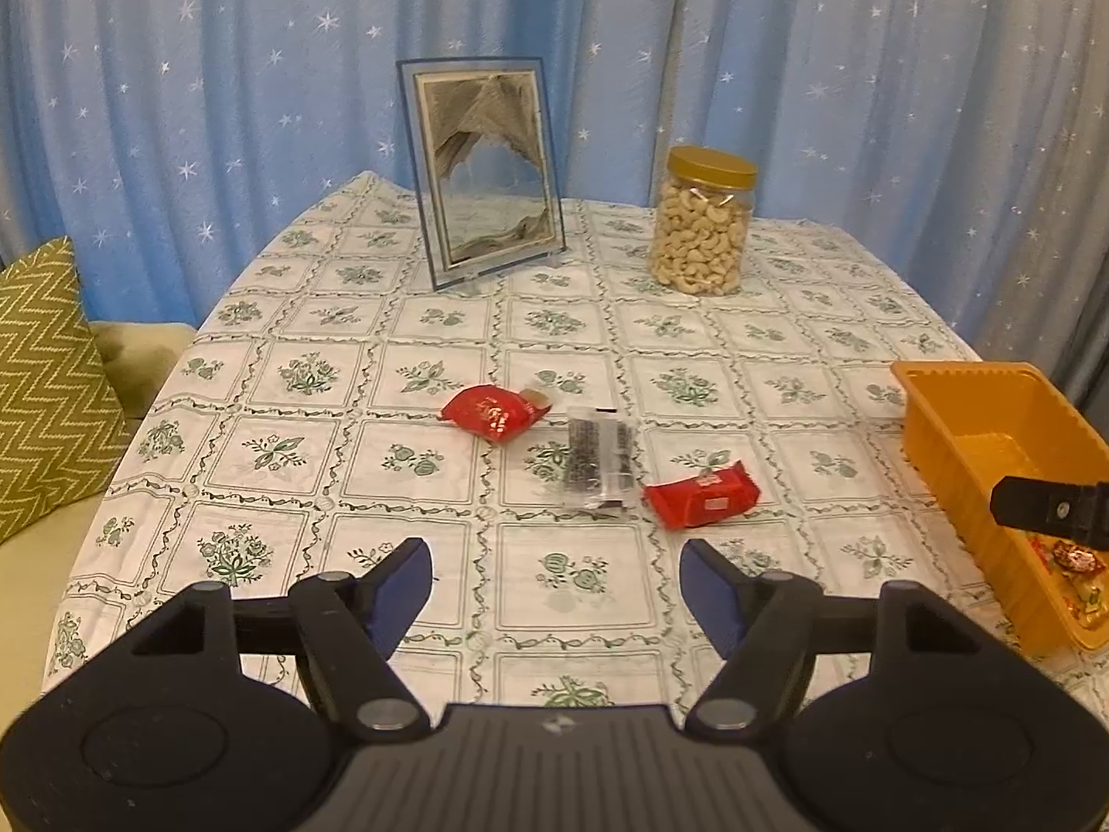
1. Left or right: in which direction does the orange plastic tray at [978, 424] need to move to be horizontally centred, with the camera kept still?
left
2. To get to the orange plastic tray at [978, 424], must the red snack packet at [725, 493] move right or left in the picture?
right
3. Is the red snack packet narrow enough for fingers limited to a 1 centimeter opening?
no
